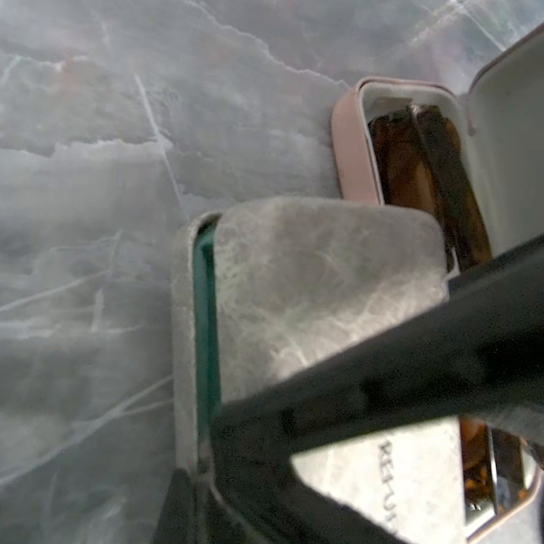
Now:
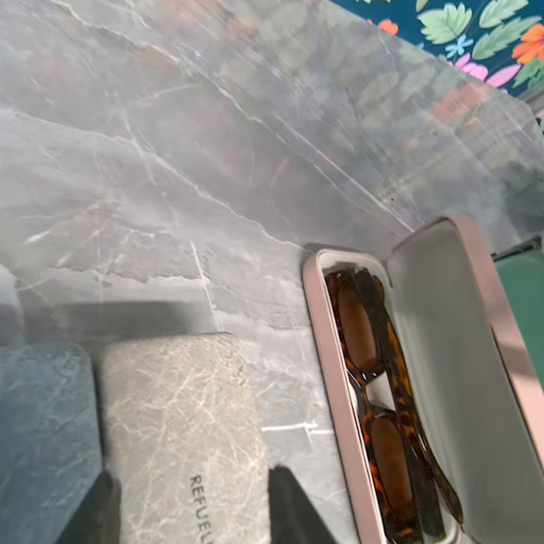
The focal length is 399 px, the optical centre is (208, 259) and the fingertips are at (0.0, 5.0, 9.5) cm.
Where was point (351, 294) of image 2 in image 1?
[409, 150]
